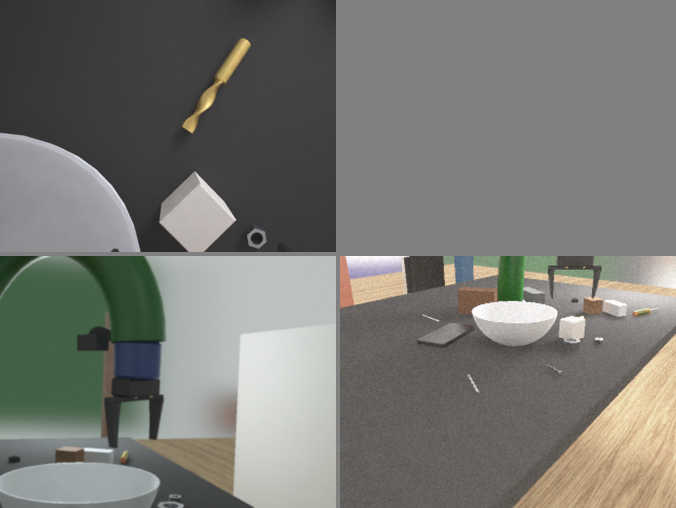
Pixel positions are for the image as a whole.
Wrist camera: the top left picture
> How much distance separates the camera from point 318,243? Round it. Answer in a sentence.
Relative to the camera, point 318,243 sits at a depth of 21 cm.
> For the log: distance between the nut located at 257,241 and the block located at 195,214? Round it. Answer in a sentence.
As the crow flies, the nut located at 257,241 to the block located at 195,214 is 8 cm.
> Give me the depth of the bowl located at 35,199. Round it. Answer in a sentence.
By my estimate, the bowl located at 35,199 is 21 cm from the camera.
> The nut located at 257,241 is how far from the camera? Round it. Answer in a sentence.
Seen from the camera, the nut located at 257,241 lies at a depth of 21 cm.
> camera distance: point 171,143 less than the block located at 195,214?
no
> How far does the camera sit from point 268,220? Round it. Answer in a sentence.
From the lens, point 268,220 is about 21 cm away.
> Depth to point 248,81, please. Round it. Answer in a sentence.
Seen from the camera, point 248,81 lies at a depth of 21 cm.
